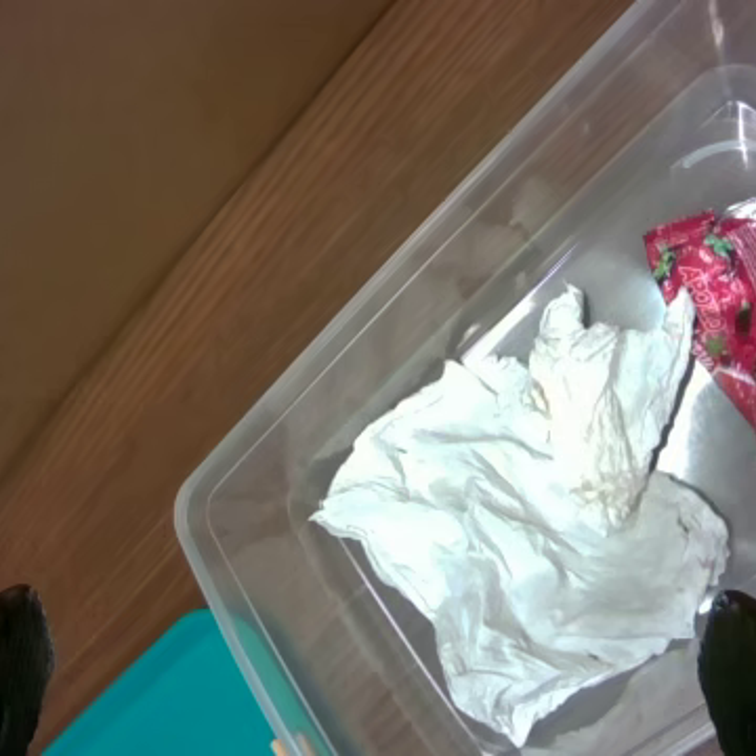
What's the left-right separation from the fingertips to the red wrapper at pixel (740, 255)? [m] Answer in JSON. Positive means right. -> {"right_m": 0.150}
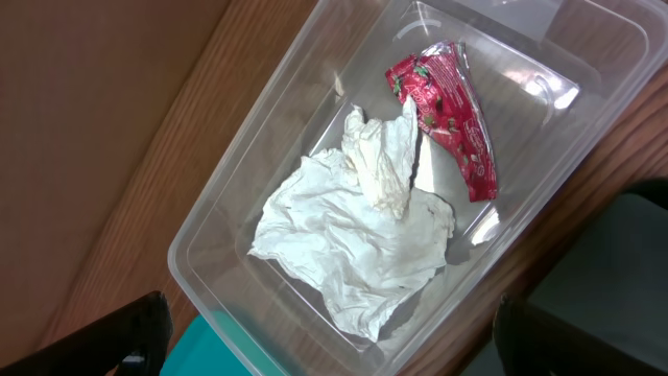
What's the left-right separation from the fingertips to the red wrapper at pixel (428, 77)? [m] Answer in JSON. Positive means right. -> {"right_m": 0.081}
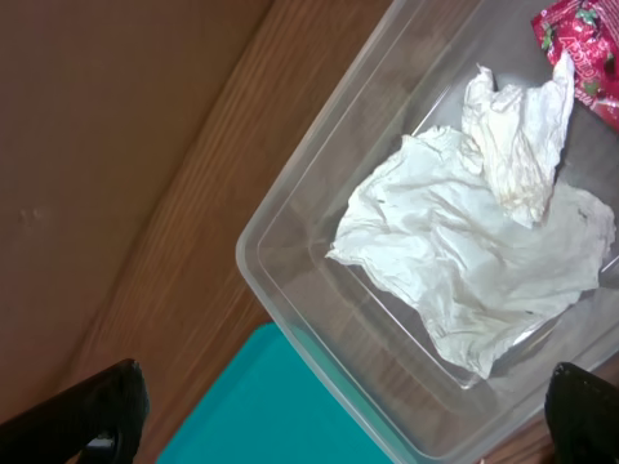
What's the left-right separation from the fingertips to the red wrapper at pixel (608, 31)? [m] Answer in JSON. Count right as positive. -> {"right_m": 0.154}
